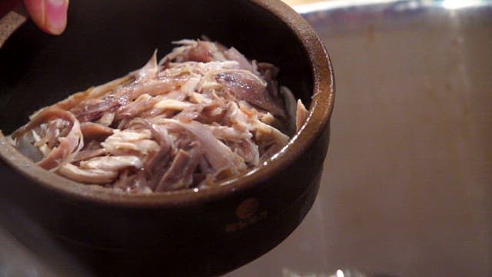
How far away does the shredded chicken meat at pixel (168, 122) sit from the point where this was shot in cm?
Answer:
About 41.6 centimeters
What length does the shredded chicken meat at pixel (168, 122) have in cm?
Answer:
About 12.0 centimeters
